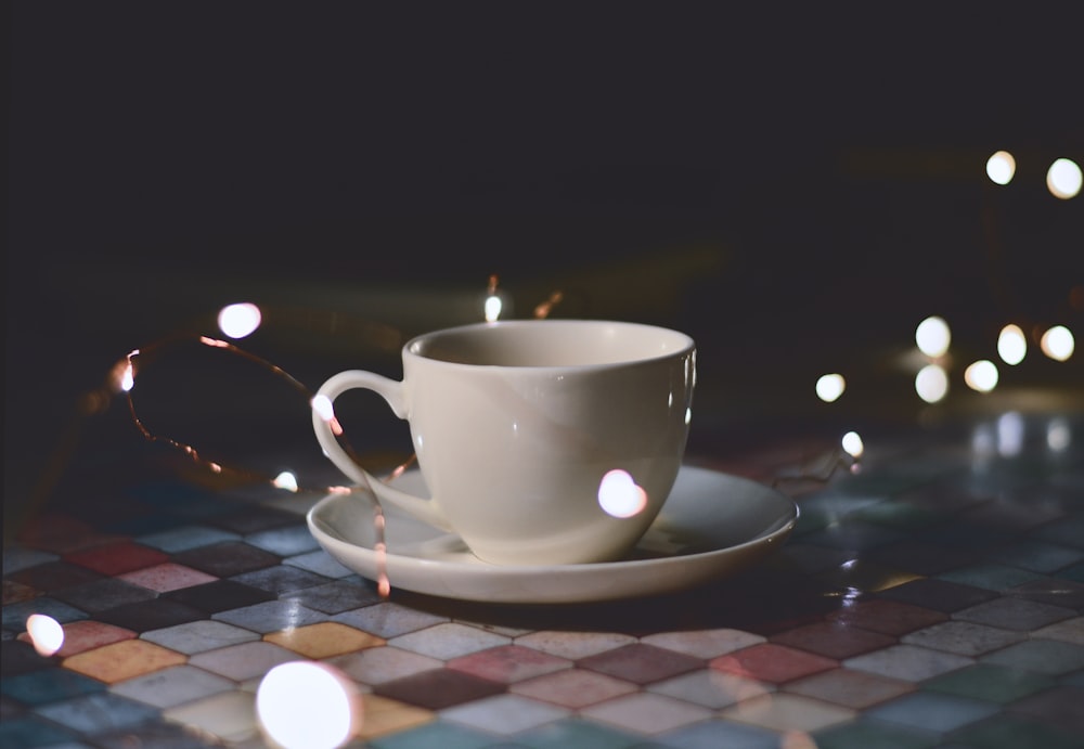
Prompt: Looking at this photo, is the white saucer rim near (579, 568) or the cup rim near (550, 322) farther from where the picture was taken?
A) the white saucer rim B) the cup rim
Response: B)

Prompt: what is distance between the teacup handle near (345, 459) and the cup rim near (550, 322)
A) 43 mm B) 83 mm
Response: B)

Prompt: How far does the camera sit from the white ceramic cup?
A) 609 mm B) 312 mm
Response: A)

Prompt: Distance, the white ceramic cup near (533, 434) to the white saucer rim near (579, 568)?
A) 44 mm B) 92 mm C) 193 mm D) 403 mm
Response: A)

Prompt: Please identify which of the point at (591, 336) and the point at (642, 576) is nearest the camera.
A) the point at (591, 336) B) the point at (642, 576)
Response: B)

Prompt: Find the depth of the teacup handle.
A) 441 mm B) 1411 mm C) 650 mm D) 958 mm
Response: C)

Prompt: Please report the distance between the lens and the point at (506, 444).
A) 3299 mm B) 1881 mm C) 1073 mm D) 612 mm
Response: D)

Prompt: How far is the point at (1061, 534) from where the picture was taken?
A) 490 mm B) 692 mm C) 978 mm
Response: B)

